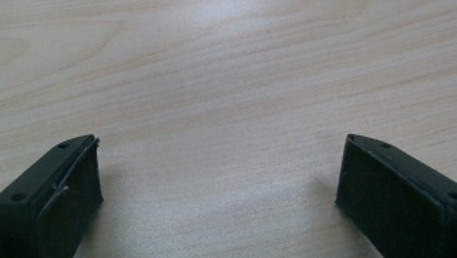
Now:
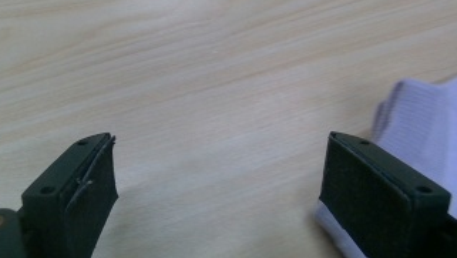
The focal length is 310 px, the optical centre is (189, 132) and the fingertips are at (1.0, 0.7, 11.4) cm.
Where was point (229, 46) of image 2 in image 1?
[373, 47]
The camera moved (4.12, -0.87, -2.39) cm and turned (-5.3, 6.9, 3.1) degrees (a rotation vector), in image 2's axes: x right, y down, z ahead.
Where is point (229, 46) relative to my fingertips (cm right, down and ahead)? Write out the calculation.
In image 1: (373, 47)
Lens distortion: small
With the camera's turn undone = (373, 47) rotated by (5.3, -6.9, -3.1) degrees = (325, 13)
Shift in x = 325 − 229 = 96 px
Pixels from centre = 325 − 189 = 136 px
Depth = (focal length × move right − pixels from centre × move ahead) / shift = (310 × 4.12 − 136 × (-2.39)) / 96 = (1277.2 − (-325.04)) / 96 = 1602.24 / 96 = 16.7 cm
Right of the camera = (x − centre x) × depth / focal length = (229 − 189) × 16.7 / 310 = 2.2 cm
Down from the camera = (y − centre y) × depth / focal length = (46 − 132) × 16.7 / 310 = -4.6 cm
From the fingertips = (right, down, depth) − fingertips = (2.2, -4.6, 16.7) − (1.0, 0.7, 11.4) = (1.2, -5.3, 5.3) cm
Between the fingers? no
